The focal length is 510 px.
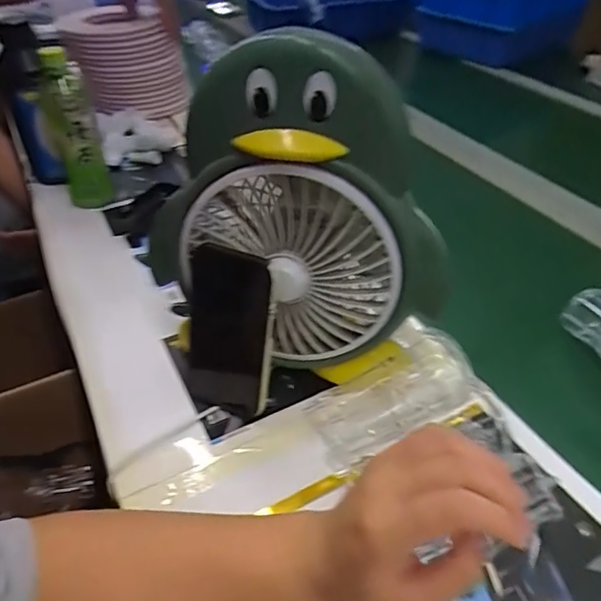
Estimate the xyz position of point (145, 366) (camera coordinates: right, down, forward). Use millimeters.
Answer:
(-158, 68, 526)

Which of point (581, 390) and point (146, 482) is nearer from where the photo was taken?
point (146, 482)

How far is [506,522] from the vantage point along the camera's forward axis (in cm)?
22.7

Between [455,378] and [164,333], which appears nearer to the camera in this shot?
[455,378]

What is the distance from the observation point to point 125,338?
0.559m

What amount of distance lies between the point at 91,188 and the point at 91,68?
392 millimetres

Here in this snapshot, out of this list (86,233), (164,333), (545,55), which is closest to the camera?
(164,333)

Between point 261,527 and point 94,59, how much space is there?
995mm

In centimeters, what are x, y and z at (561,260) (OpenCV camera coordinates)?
(36.0, -5.5, 70.8)

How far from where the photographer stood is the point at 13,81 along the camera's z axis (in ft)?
2.428

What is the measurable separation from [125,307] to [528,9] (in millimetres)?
1189

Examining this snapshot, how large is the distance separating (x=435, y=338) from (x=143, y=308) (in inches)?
12.94

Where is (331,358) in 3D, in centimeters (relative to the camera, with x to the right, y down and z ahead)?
(2.8, 5.3, 47.2)

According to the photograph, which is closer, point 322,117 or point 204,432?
point 322,117

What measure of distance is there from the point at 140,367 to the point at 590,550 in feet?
1.377

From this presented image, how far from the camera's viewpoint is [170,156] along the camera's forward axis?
88.3cm

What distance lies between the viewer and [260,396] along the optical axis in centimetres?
46.6

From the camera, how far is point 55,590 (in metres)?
0.318

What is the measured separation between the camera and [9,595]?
12.12 inches

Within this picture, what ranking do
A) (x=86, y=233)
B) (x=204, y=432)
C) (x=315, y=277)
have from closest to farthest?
(x=315, y=277)
(x=204, y=432)
(x=86, y=233)

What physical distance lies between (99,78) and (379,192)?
871 mm

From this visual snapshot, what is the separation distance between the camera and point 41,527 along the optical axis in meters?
0.345

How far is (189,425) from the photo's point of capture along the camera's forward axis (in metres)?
0.458
